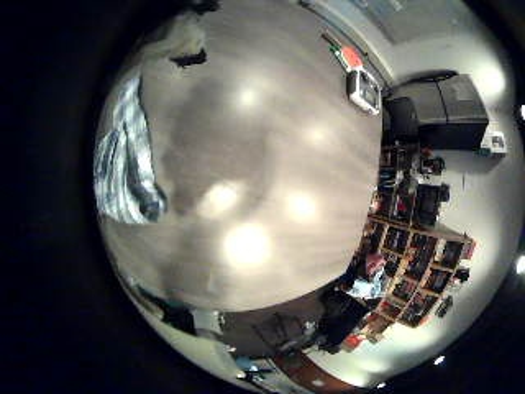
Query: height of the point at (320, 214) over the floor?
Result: It's 0.000 m up.
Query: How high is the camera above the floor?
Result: It's 0.255 m up.
